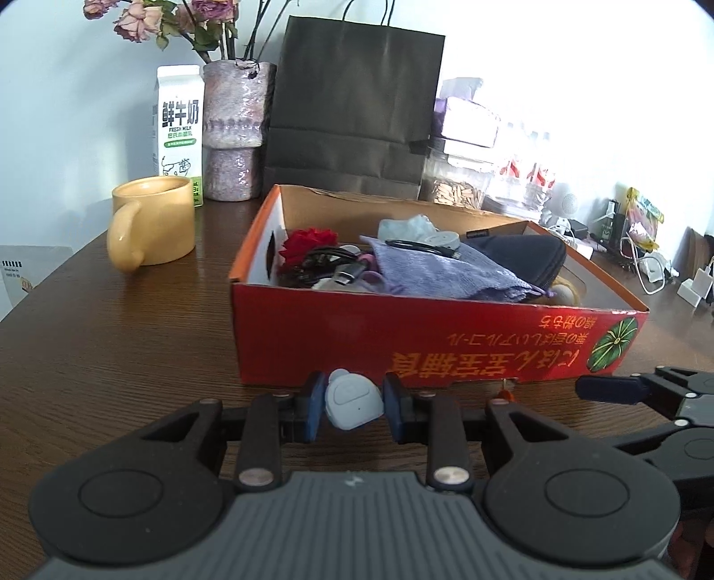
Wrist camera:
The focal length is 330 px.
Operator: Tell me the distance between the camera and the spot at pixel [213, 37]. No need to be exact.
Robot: 14 inches
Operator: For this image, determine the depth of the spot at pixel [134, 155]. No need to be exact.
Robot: 22 inches
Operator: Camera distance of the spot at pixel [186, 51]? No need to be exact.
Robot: 18 inches
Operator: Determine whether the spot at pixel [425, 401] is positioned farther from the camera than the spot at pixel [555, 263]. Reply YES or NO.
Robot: NO
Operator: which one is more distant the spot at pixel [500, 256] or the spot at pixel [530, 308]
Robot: the spot at pixel [500, 256]
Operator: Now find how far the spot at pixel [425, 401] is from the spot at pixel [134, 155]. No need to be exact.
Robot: 29 inches
